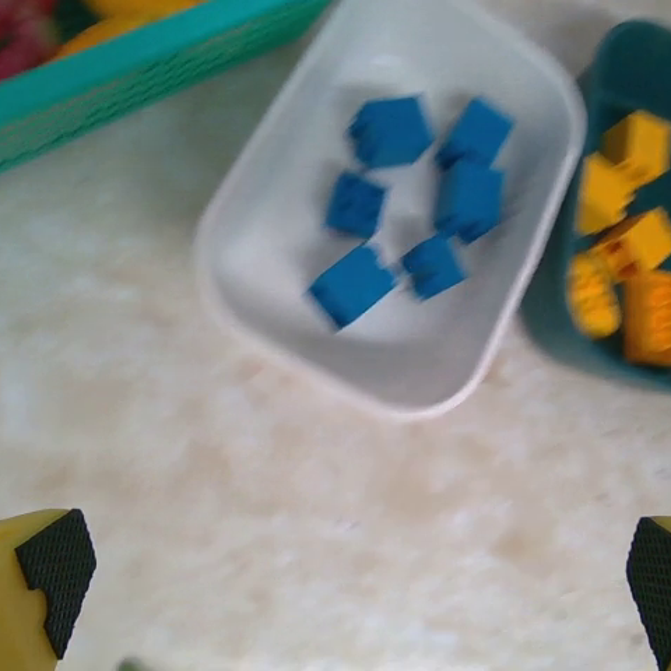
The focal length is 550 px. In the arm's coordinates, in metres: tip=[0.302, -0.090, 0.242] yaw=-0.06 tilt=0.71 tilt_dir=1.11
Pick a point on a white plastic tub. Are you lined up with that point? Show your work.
White plastic tub: at (393, 55)
Where the gripper would land, going straight down: (231, 473)
Offset right in the picture ≈ 0.090 m
Offset up in the picture ≈ 0.269 m
Picture right, in the arm's axes = (cos(yaw), sin(yaw)) = (cos(-0.06), sin(-0.06)) = (0.998, -0.060)
Picture up, in the arm's axes = (-sin(yaw), cos(yaw)) = (0.060, 0.998)
Move = offset right × picture right + offset up × picture up = 0.090 × (0.998, -0.060) + 0.269 × (0.060, 0.998) = (0.106, 0.263) m
Goal = tip + move = (0.302, -0.090) + (0.106, 0.263) = (0.408, 0.173) m
Distance to move = √(0.106² + 0.263²) = 0.284 m
Lined up (within 0.02 m)? 0.284 ≥ 0.02, so no
